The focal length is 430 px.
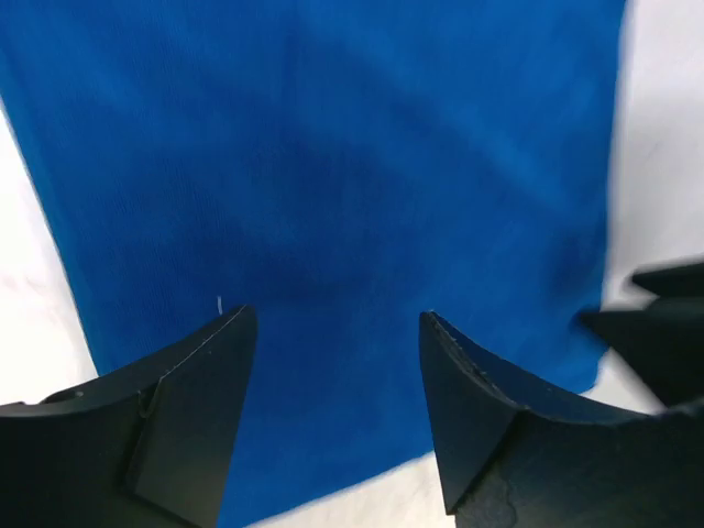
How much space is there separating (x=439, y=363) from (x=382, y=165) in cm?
11.8

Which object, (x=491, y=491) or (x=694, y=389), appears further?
(x=694, y=389)

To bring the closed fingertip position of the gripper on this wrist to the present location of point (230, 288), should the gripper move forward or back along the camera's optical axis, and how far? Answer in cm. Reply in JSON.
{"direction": "forward", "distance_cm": 4.3}

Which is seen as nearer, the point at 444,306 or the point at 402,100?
the point at 402,100

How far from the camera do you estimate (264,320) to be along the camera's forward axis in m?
0.202

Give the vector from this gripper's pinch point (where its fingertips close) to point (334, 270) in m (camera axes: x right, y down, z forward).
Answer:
(-0.002, -0.017, 0.059)

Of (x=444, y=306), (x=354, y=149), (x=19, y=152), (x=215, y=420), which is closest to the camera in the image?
(x=215, y=420)

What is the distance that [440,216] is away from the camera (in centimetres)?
22.2

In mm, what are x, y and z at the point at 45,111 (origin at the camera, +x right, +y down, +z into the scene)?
(-109, -56, 153)

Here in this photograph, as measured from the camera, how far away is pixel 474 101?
0.214 metres

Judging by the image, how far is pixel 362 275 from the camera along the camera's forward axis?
214mm

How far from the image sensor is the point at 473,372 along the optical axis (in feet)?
0.294

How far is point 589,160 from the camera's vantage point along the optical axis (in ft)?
0.825

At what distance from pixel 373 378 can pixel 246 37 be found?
0.172 meters

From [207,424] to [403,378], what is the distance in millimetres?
154

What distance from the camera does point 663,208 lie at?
0.971 feet

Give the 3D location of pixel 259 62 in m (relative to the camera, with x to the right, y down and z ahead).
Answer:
(-0.037, -0.084, 0.174)

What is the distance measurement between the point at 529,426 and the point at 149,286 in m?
0.166

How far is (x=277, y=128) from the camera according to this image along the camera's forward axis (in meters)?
0.183

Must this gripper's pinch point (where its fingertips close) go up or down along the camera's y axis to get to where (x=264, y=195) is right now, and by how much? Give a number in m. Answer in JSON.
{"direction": "up", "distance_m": 0.049}

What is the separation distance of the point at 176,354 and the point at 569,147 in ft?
0.776

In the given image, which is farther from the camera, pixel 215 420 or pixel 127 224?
pixel 127 224

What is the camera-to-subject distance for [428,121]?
0.207 meters

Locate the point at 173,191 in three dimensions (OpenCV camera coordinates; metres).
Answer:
(-0.072, -0.031, 0.175)

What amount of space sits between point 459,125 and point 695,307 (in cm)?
13.9

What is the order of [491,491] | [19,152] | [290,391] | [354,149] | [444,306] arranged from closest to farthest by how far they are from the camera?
[491,491] → [19,152] → [354,149] → [290,391] → [444,306]

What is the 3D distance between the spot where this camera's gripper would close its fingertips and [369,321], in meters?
0.075
